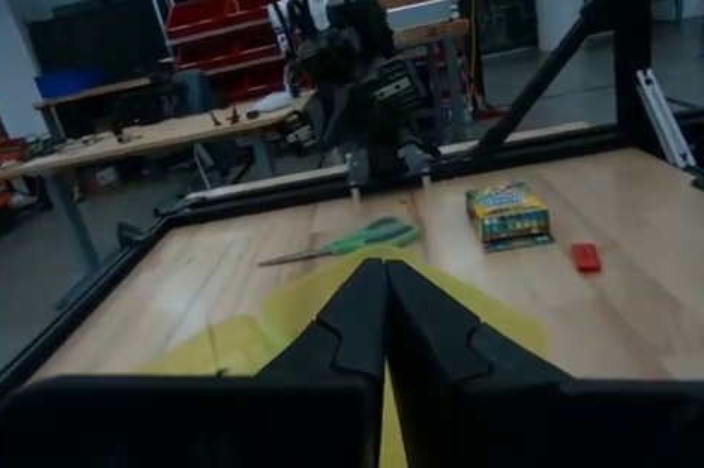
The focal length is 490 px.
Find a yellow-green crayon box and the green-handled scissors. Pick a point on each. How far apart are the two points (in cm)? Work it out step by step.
Yellow-green crayon box: at (509, 213), depth ≈ 52.1 cm
Green-handled scissors: at (389, 230), depth ≈ 60.7 cm
Difference across the image ≈ 12.4 cm
Depth difference = 60.7 − 52.1 = 8.6 cm
Distance = √(difference across the image² + depth difference²) = √(12.4² + 8.6²) = 15.1 cm
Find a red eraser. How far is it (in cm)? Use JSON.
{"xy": [586, 255], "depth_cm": 45.7}
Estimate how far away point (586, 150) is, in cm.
73.2
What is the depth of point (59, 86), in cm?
452.2
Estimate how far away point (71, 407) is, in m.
0.035
